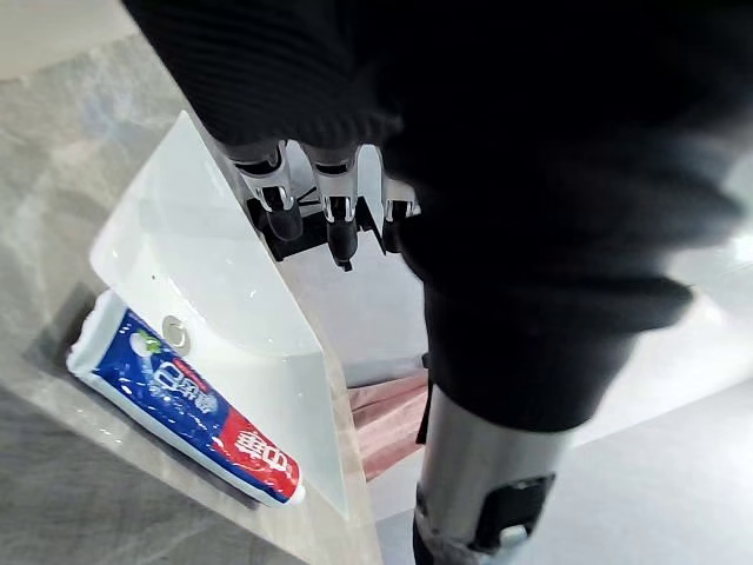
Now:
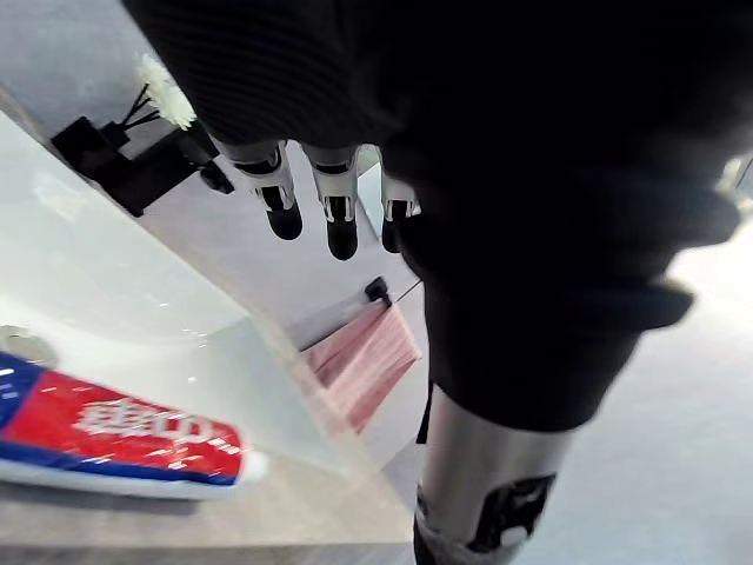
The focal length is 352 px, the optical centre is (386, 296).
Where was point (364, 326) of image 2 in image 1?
[410, 387]
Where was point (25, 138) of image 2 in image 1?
[236, 204]
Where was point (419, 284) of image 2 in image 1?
hidden
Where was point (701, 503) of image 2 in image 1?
out of view
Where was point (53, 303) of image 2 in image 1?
[206, 304]
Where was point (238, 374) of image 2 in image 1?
[297, 396]
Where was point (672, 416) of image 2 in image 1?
out of view
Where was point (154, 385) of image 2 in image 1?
[241, 382]
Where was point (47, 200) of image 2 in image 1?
[232, 242]
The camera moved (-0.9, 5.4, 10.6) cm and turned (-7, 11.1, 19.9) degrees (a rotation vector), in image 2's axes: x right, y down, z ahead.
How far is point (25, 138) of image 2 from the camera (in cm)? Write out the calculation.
In image 1: (236, 204)
Lens distortion: too large to triangulate
Depth by eye ≈ 30.1 cm
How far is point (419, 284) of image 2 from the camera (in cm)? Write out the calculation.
In image 1: hidden, so can't triangulate
Depth by eye ≈ 98.9 cm
